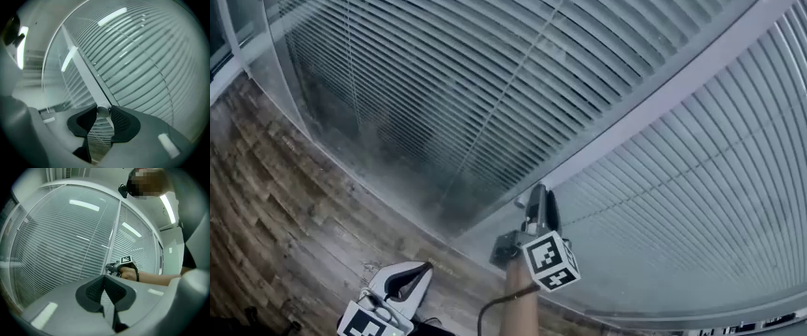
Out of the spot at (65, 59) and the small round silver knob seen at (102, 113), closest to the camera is the small round silver knob seen at (102, 113).
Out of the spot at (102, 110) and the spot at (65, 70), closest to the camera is the spot at (102, 110).
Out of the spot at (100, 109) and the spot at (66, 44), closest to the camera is the spot at (100, 109).
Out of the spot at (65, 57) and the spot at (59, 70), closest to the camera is the spot at (65, 57).
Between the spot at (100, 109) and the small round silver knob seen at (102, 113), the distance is 10 millimetres.
